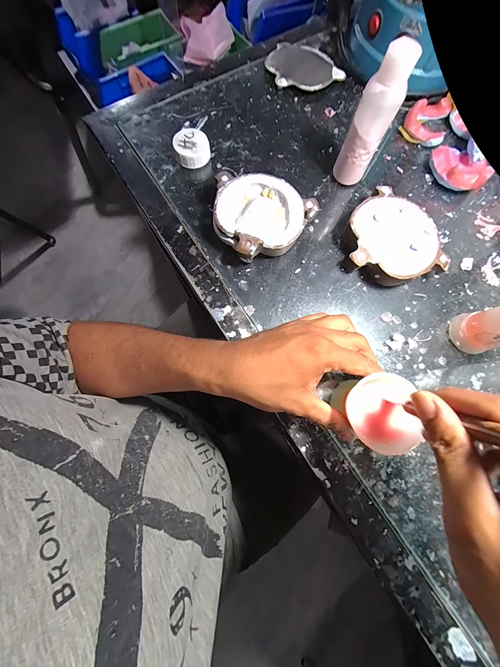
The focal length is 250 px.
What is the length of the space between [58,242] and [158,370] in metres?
1.34

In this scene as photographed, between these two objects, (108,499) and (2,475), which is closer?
(2,475)

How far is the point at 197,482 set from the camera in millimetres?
280

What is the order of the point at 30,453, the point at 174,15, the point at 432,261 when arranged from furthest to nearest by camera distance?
the point at 174,15 → the point at 432,261 → the point at 30,453

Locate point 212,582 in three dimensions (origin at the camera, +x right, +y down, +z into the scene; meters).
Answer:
(-0.036, 0.242, 0.241)

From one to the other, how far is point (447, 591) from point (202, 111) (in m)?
0.58

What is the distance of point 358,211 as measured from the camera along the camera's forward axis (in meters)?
0.27

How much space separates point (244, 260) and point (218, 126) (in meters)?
0.20

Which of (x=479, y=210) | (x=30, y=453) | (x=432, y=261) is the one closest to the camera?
(x=30, y=453)

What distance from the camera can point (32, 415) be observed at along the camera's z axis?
0.587ft

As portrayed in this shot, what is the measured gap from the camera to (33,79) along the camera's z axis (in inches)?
36.24

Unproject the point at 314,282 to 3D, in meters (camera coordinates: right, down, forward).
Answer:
(0.073, -0.058, 0.282)

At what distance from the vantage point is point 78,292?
1221 mm

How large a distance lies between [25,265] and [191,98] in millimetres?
1316

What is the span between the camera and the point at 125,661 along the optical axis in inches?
5.38

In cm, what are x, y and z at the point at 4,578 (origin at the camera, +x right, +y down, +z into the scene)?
(-11.8, 11.8, 11.9)

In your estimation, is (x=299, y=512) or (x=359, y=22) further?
(x=299, y=512)

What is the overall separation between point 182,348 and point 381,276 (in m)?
0.22

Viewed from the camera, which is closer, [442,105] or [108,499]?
[108,499]

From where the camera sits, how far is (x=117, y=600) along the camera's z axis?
0.15m

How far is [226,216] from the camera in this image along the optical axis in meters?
0.27

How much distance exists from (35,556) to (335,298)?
303 mm

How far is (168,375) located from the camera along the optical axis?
0.24 metres
